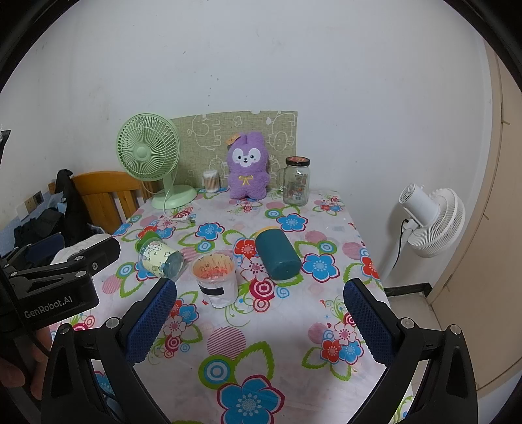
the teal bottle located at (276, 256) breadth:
65 mm.
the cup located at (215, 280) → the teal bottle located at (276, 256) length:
125 mm.
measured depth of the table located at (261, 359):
236 mm.
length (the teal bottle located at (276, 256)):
108 mm.
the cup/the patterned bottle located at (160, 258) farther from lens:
The patterned bottle.
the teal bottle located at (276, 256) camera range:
354 mm.
